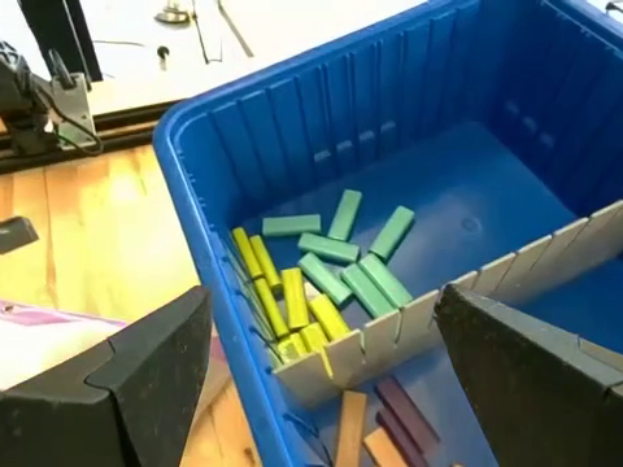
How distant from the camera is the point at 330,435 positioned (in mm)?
428

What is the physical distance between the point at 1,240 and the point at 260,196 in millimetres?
298

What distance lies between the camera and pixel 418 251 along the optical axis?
20.60 inches

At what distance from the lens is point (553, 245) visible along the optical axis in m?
0.336

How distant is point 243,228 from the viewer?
0.538 metres

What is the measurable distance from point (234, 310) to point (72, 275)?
12.53 inches

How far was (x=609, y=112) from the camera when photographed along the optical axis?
419 mm

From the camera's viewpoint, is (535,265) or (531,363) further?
(535,265)

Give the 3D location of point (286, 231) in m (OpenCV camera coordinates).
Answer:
(-0.033, -0.003, 0.542)

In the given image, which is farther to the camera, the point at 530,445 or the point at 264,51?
the point at 264,51

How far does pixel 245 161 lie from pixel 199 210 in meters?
0.151

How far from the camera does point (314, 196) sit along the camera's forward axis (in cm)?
57.4

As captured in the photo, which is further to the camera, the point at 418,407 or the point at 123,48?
the point at 123,48

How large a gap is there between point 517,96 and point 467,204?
142mm

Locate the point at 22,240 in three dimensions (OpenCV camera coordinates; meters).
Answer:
(-0.217, 0.005, 0.305)

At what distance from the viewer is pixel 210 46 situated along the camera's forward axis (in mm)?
2247

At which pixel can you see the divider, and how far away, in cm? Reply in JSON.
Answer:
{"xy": [550, 247], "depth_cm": 33.6}

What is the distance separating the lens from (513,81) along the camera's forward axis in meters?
0.518
